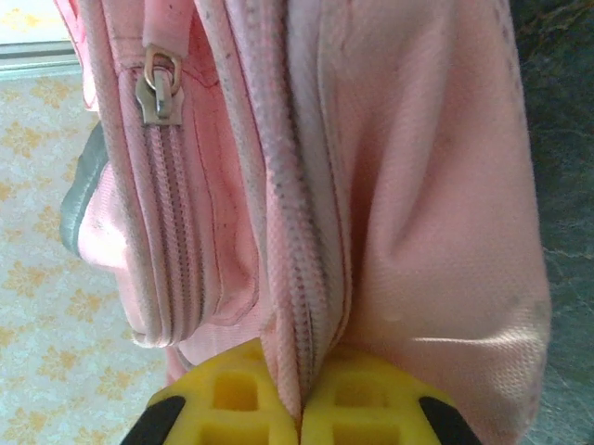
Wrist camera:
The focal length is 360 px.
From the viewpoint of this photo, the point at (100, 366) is 23.5 inches away.
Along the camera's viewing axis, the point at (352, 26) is 2.2 inches out.
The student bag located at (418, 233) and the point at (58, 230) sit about 26.1 inches from each other.
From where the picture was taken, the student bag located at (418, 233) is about 2.7 inches away.
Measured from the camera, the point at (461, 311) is 2.8 inches away.
